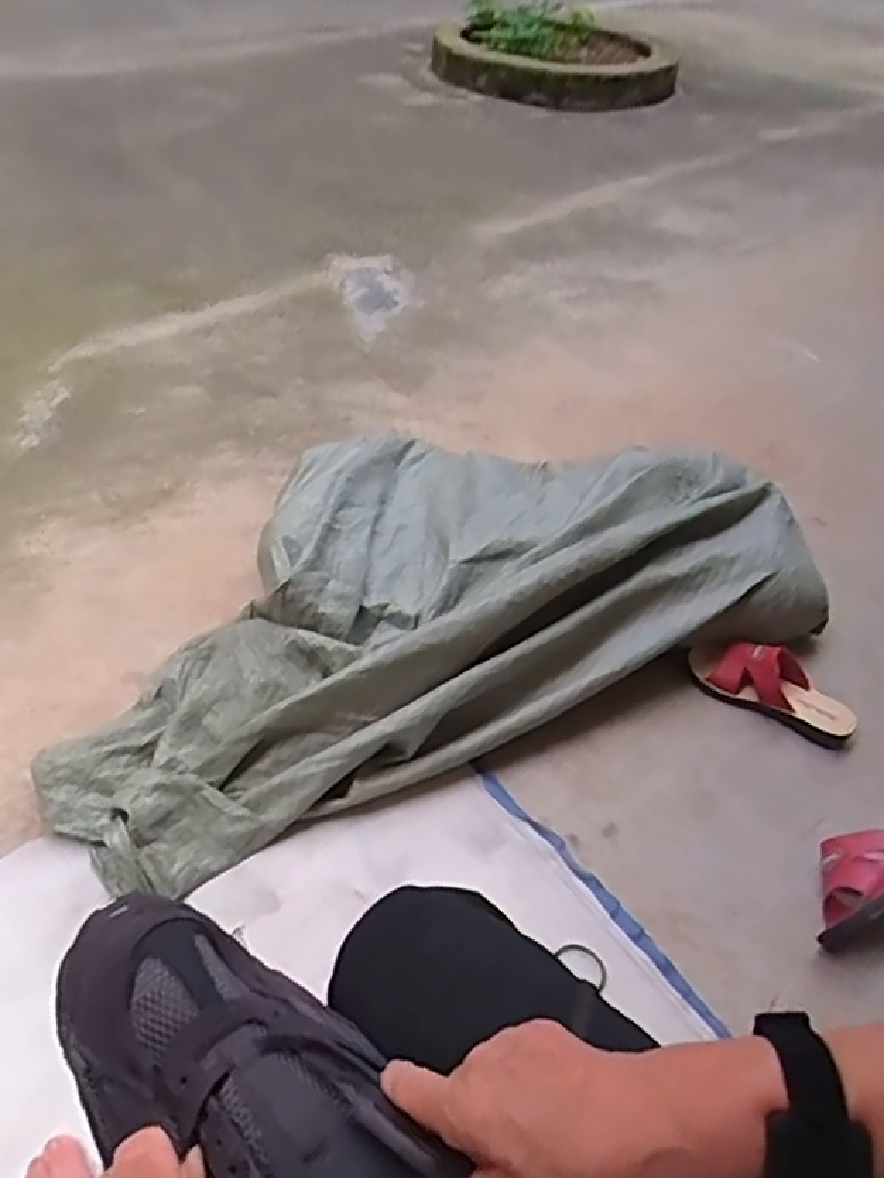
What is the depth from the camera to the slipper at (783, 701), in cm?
115.9
